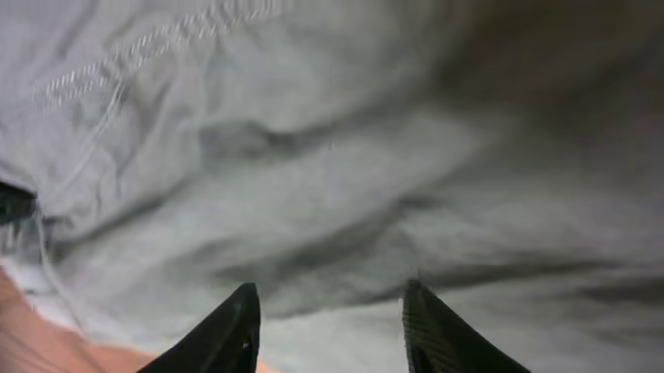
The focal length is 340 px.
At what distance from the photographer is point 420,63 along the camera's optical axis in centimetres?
15.5

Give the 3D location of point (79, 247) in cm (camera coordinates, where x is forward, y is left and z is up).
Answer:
(26.6, 19.9, -5.0)

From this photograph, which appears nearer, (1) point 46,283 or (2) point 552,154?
(2) point 552,154

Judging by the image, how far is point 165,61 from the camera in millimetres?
201

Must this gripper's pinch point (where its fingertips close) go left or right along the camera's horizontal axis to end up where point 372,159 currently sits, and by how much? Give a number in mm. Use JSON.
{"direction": "right", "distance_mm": 23}

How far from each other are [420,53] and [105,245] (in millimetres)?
259

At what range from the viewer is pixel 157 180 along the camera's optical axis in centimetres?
22.4

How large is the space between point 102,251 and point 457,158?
26.3 cm

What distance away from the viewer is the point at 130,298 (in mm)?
259

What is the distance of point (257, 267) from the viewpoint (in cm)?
21.1

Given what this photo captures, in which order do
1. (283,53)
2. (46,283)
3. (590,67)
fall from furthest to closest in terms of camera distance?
(46,283) > (283,53) > (590,67)

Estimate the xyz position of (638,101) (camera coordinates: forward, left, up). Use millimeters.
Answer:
(131, -122, 33)

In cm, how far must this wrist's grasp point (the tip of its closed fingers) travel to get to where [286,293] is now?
12.0

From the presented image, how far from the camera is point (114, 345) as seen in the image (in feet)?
0.917

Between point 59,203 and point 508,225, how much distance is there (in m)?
0.315

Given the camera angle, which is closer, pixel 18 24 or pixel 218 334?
pixel 218 334

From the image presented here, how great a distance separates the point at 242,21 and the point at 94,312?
0.864 feet

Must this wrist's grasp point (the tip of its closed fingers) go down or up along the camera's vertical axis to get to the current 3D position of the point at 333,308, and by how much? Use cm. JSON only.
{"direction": "down", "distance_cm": 3.8}

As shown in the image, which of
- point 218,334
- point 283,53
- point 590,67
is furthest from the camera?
point 283,53

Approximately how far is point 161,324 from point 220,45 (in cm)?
20.8

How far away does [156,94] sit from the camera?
208 mm

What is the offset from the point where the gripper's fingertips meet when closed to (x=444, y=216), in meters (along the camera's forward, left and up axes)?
(0.072, -0.057, 0.020)

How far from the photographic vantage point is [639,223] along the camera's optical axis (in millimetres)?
140

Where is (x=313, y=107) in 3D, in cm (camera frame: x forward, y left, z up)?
(17.6, 0.8, 4.1)

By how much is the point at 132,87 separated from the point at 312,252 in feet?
0.509

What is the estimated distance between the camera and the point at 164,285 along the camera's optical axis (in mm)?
243

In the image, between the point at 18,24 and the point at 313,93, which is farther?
the point at 18,24
